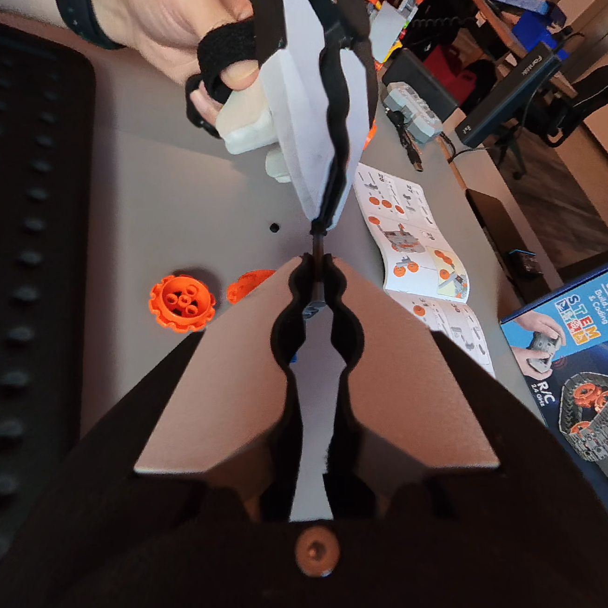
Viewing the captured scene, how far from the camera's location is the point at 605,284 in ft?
1.130

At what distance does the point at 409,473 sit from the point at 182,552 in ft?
0.121

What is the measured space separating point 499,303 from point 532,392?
116 mm

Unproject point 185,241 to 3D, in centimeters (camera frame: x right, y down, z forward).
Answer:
(-8.5, -4.7, 27.6)

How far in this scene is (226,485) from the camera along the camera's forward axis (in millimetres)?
66

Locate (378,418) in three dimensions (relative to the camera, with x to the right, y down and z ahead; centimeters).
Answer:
(1.5, 2.2, 7.3)

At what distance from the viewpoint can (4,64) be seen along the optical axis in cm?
24.7

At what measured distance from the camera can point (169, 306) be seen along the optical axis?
23.9 centimetres

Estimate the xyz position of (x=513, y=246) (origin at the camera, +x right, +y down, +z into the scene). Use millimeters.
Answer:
(334, -93, 570)

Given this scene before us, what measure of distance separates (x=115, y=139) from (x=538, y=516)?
0.332 metres

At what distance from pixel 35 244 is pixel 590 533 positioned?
0.246 meters

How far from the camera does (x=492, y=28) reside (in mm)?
1894

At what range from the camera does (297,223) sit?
0.346m

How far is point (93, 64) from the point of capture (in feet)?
1.030

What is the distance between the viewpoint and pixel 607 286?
34.2 cm

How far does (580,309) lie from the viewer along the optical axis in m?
0.363
